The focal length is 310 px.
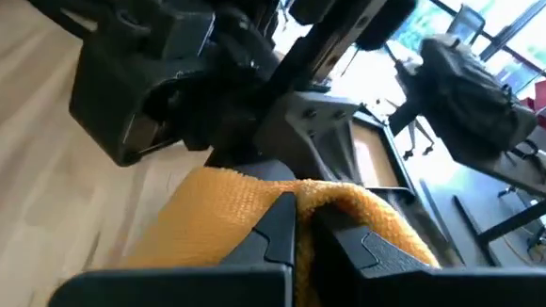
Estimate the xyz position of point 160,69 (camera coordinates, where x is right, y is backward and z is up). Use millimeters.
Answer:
(-41, -111, 31)

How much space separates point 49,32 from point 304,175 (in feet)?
1.503

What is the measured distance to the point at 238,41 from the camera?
0.144m

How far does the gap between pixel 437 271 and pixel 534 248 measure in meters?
3.423

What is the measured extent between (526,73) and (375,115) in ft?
12.245

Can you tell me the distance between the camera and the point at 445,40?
135.7 cm

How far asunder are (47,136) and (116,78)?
27.9 centimetres

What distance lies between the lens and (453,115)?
1.045 meters

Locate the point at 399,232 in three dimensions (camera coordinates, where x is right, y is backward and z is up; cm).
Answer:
(3.4, -8.0, -2.1)

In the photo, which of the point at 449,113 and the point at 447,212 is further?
the point at 447,212

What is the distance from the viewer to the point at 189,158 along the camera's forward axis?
1.272 feet

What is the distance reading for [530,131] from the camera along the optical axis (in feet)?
3.460

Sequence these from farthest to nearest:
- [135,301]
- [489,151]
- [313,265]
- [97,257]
[489,151] → [97,257] → [313,265] → [135,301]

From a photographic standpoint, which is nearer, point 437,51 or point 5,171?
point 5,171

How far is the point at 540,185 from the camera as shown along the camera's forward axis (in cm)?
106.6

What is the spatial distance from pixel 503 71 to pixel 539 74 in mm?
334

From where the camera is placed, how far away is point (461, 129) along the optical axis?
104.9 centimetres

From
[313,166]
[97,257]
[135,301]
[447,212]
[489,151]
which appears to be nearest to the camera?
[135,301]

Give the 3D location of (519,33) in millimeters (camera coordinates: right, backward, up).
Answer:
(2675, -3196, 1305)

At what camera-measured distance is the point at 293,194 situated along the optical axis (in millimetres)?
100

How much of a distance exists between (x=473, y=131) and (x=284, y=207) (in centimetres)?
116.9

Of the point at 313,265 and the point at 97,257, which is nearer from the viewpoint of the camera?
the point at 313,265

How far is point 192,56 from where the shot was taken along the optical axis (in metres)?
0.123
